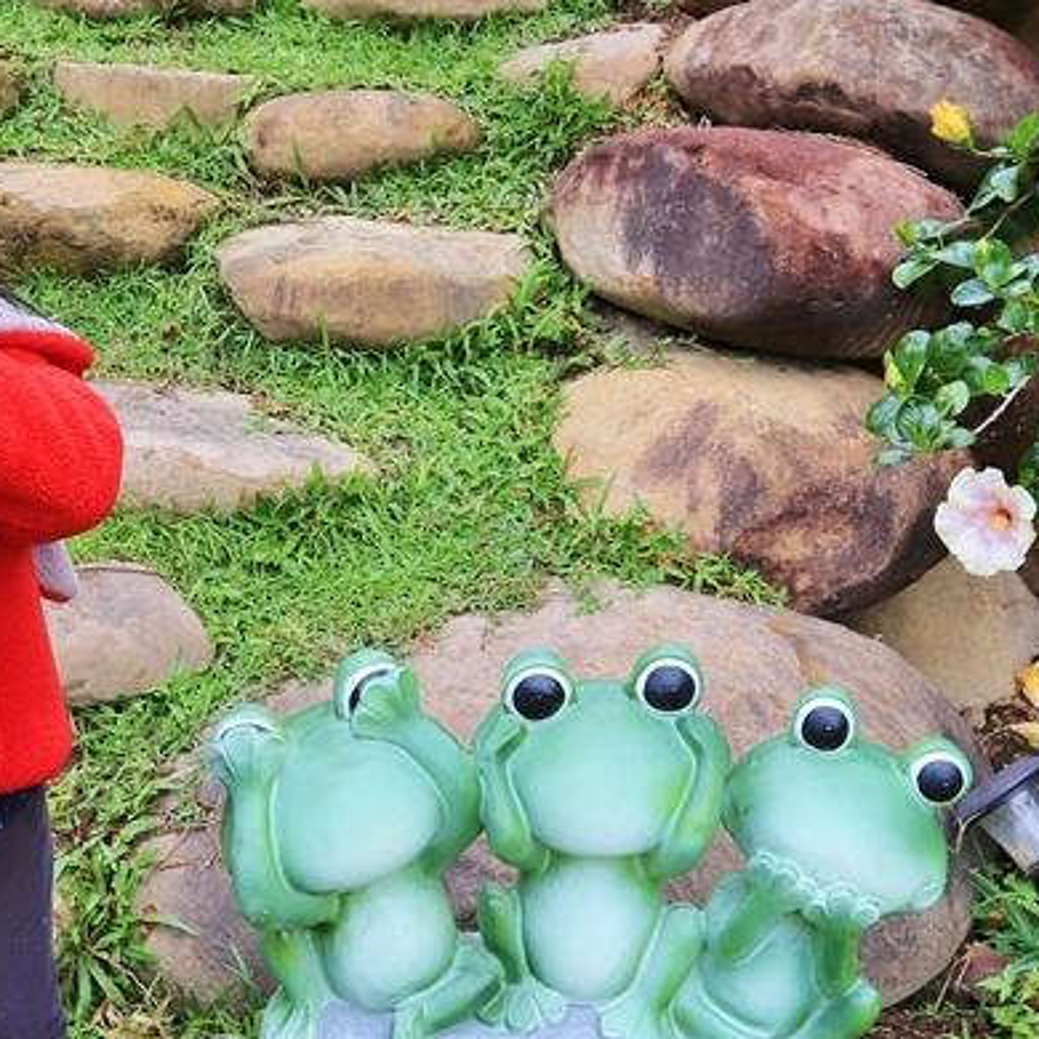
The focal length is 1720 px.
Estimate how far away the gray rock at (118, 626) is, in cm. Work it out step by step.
Opposite edges: (55, 658), (201, 620)
Actual span ~ 25.6 cm
Span in the image = sqrt((201 - 55)**2 + (658 - 620)**2) = 151 px
Distance from the camera = focal length * actual span / span in the image = 1720 * 25.6 / 151 = 291.6 cm
